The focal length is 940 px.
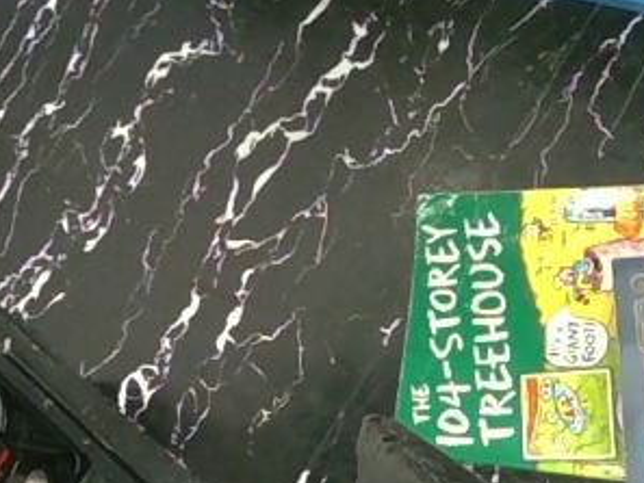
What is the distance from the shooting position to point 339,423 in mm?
508

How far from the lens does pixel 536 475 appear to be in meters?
0.446

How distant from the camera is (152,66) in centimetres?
66.1

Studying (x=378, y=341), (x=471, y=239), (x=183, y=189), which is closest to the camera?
(x=471, y=239)

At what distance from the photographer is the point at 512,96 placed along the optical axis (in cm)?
51.9

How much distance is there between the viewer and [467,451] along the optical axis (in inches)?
17.50

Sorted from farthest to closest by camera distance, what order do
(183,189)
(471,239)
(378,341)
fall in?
(183,189) > (378,341) > (471,239)

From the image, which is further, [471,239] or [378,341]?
[378,341]

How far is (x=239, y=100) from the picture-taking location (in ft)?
2.007

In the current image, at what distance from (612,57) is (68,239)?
36.5cm

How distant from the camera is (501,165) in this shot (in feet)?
1.670

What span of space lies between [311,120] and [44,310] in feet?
0.760

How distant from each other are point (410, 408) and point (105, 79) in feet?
1.174

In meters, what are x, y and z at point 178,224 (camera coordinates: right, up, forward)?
(-0.094, 0.011, 0.605)

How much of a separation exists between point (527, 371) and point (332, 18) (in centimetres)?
26.2

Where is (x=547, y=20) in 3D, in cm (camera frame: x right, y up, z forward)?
(11.4, 11.4, 52.3)

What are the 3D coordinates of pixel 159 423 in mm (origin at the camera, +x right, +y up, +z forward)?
(-100, -112, 565)

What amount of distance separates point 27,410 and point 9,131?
233mm

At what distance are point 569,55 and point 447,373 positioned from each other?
17.7 centimetres

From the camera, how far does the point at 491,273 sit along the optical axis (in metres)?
0.465

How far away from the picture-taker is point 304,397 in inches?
20.55
